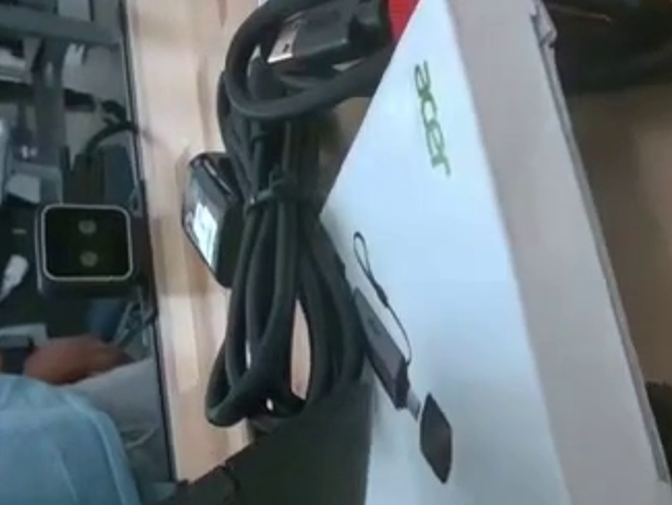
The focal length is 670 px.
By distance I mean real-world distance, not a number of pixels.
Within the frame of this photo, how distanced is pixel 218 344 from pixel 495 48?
0.766 ft

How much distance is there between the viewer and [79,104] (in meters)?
3.936

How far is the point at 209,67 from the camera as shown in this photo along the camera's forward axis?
31.5 centimetres

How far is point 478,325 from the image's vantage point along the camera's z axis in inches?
3.58

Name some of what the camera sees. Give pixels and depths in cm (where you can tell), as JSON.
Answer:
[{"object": "white box", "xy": [501, 270], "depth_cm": 8.5}, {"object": "black cable", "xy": [286, 226]}]

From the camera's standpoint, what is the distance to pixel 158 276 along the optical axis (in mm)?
385

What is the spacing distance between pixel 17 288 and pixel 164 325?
6.503 feet

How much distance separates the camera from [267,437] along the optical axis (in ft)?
0.277

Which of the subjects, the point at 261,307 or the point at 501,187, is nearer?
the point at 501,187

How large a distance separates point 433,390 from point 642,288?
0.143 ft

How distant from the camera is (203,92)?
32.2cm

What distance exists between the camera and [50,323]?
6.997 feet

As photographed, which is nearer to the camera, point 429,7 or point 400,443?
point 429,7

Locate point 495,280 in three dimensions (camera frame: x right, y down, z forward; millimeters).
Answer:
(21, 4, 86)

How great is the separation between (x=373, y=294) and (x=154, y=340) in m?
0.283

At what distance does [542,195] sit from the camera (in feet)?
0.284

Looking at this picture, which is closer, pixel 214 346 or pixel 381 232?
pixel 381 232

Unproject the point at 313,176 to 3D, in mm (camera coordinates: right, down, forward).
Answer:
(-5, -20, 186)
